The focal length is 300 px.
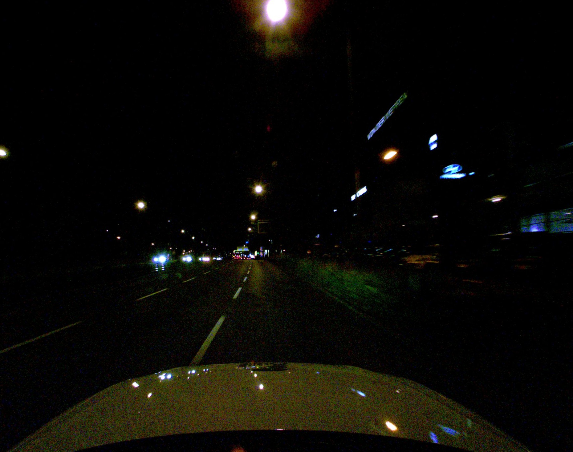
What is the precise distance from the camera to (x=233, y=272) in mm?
21743

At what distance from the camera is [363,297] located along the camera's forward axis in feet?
25.8

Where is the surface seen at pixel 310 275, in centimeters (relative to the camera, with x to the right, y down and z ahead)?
(132, 281, 1720)

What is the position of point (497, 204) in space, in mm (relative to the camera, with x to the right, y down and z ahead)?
(16286, -1590, 25059)

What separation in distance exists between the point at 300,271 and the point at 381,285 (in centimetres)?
1183

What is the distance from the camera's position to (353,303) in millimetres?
7836

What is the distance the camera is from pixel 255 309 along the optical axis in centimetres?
765

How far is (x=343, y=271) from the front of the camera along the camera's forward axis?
36.4 ft

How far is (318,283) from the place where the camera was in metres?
13.0

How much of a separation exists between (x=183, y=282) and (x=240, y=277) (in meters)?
4.22

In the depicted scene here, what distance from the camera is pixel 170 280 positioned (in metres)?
16.0

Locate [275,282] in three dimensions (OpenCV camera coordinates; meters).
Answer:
(-0.58, 2.84, 15.09)

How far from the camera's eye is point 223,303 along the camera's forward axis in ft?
28.6

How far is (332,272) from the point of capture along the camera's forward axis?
503 inches

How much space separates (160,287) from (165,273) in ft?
29.6

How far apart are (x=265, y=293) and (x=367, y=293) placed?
413 cm

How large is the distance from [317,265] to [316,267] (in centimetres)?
16
